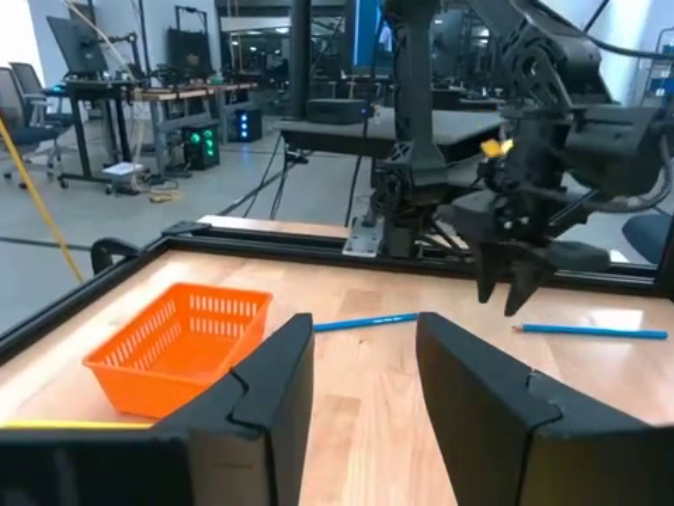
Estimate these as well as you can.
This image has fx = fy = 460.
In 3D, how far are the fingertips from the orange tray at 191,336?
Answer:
Close to 415 millimeters.
